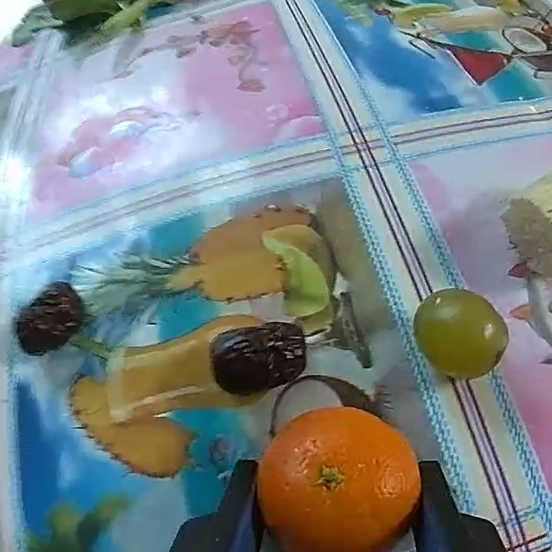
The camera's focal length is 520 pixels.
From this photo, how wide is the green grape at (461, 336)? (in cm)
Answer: 2.2 cm
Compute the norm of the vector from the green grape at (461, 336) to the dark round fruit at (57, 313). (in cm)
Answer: 12.1 cm
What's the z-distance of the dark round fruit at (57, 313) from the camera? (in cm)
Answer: 14.5 cm
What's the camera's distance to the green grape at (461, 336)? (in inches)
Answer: 5.1 in
